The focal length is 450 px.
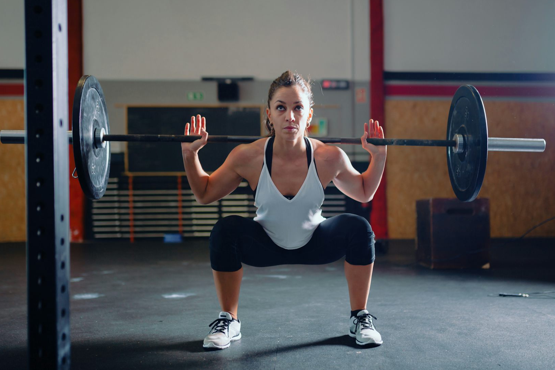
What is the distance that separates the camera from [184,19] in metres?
5.17

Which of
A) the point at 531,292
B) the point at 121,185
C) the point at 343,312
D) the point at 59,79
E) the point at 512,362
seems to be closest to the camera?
the point at 59,79

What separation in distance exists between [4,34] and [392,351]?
5474 millimetres

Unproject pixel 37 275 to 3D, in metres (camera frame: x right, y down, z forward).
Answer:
(-0.44, 0.17, 0.84)

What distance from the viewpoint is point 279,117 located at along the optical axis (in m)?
1.63

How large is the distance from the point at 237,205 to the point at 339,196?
1188mm

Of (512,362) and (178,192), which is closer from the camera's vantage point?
(512,362)

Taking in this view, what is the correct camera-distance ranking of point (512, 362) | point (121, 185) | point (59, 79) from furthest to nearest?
point (121, 185) → point (512, 362) → point (59, 79)

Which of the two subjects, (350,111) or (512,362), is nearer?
(512,362)

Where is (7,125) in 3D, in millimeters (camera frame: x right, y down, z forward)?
(-3088, -682, 5139)

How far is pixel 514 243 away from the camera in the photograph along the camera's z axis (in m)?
4.82

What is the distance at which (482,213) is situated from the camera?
3360 millimetres

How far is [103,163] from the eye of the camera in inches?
64.2

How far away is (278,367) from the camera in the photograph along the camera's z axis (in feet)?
4.50

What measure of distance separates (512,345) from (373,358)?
542 millimetres

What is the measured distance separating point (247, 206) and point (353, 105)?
1.71 meters

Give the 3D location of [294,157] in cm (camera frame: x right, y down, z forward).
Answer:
(6, -10, 170)

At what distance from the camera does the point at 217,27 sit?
520 cm

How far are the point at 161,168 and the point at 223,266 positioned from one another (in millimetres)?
3731

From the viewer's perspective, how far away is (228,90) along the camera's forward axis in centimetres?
514

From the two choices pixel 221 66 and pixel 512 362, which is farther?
pixel 221 66

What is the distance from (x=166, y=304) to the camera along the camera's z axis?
7.42 feet

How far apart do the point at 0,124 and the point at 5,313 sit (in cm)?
380
